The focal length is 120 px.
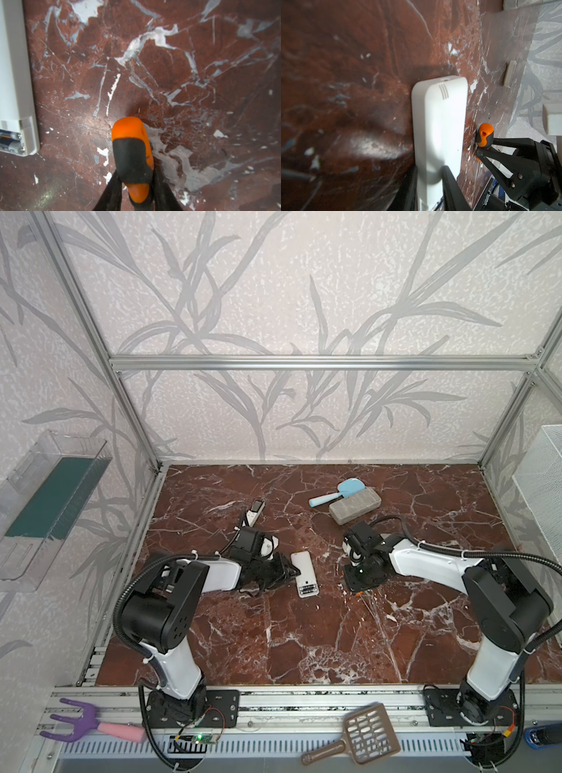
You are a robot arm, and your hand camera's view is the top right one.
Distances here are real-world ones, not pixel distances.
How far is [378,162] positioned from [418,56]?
2.55 inches

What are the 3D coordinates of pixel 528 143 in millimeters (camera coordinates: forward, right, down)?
(178, 172, 57)

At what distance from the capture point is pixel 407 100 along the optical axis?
77mm

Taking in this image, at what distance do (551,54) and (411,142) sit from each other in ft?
2.470

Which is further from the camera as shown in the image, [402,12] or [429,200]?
[429,200]

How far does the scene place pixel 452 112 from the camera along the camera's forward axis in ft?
0.280

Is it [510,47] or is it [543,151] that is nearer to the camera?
[543,151]

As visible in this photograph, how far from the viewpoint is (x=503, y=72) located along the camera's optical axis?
24.5cm

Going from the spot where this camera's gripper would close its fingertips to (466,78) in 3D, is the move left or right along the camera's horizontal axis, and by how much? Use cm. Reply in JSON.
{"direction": "right", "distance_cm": 4.5}

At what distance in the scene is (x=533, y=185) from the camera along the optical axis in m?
0.145

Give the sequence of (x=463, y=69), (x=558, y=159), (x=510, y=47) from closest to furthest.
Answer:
(x=463, y=69), (x=558, y=159), (x=510, y=47)

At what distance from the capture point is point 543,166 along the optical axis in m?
0.145

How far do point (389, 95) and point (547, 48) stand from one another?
76.7 centimetres

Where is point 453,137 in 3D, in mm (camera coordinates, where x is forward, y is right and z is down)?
(95, 26, 25)

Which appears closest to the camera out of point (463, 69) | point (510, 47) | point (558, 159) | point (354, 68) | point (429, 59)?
point (354, 68)

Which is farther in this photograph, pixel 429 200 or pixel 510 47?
pixel 510 47

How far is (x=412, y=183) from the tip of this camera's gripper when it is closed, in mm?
22

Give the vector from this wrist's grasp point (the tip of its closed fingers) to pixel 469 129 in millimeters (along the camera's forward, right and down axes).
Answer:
(77, 66, -17)

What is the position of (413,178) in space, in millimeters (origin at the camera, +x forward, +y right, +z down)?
(80, -5, 46)

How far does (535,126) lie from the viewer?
0.540 metres

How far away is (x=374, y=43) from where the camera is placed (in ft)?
0.183

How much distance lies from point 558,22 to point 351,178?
83.1 cm

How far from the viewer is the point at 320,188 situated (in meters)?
0.054

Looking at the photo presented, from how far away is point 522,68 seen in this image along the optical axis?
0.455m

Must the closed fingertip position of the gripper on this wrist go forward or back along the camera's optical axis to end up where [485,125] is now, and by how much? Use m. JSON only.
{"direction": "forward", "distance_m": 0.090}

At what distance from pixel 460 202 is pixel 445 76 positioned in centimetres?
8.0

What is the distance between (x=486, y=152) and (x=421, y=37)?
19.2 centimetres
